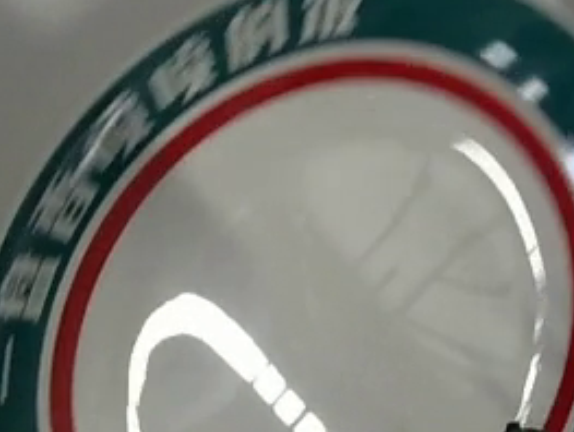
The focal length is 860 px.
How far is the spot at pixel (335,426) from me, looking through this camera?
Approximately 22.6 cm.
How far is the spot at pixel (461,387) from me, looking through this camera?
Approximately 24.2 cm.
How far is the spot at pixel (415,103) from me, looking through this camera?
Approximately 21.8 cm.
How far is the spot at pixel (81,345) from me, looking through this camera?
Approximately 19.2 cm.
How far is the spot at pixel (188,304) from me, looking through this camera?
Approximately 20.3 cm.
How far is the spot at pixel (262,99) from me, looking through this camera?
Approximately 19.9 cm.
